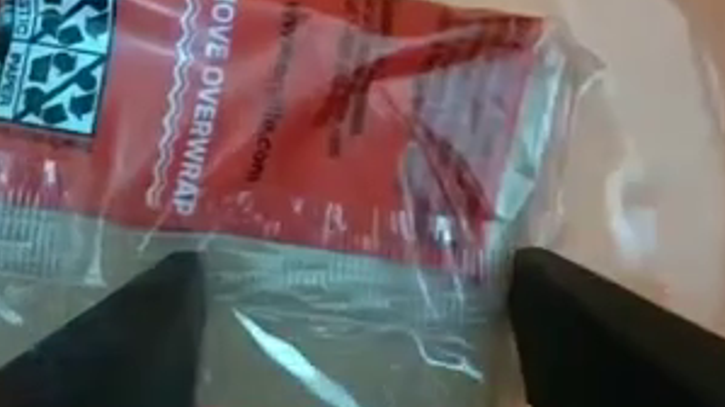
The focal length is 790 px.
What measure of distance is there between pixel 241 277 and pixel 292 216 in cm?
1.1

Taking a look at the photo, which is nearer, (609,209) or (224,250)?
(224,250)

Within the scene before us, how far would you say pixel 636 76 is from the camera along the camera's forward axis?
135 millimetres

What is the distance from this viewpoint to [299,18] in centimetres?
11.4

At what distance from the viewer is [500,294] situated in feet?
0.383

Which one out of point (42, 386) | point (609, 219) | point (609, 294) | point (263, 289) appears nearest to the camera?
point (42, 386)

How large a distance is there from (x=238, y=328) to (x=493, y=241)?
0.039 metres

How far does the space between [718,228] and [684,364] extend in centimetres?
6.6

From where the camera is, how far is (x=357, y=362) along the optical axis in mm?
114

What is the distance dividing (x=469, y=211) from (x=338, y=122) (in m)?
0.023

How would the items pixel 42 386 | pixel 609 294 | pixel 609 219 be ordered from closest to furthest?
1. pixel 42 386
2. pixel 609 294
3. pixel 609 219

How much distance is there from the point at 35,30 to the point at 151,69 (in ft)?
0.060

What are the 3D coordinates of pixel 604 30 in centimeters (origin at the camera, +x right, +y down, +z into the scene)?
(4.0, -2.9, 13.5)

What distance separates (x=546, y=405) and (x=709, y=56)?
0.071 meters

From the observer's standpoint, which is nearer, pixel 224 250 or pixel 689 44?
pixel 224 250

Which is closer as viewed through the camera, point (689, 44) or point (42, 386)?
point (42, 386)

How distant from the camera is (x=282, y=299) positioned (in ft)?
0.370

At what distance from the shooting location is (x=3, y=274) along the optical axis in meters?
0.107

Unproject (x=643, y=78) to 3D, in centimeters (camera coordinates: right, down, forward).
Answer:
(4.6, -2.1, 13.5)

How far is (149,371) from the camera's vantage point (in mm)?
77

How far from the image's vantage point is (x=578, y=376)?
0.089m

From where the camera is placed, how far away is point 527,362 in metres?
0.102

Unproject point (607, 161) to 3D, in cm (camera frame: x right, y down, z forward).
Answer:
(4.0, -0.7, 13.3)
